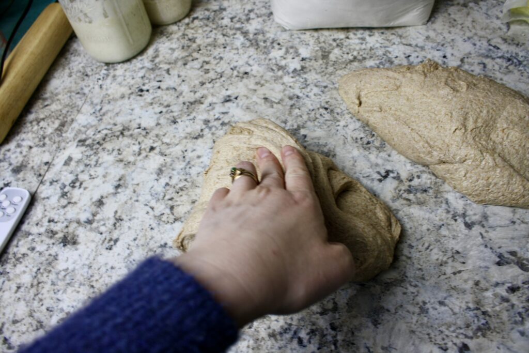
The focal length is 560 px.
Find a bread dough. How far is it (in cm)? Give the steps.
Location: (330, 188)
Edge pixels: (214, 152), (397, 239)
Size in the image = sqrt((397 - 214)^2 + (239 - 152)^2) = 203 px
Physical size: about 21.0 cm
Distance = focal length * physical size / size in the image = 560 * 21.0 / 203 = 57.9 cm
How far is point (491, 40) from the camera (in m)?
0.75
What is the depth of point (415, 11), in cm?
75.7
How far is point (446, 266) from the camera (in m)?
0.57
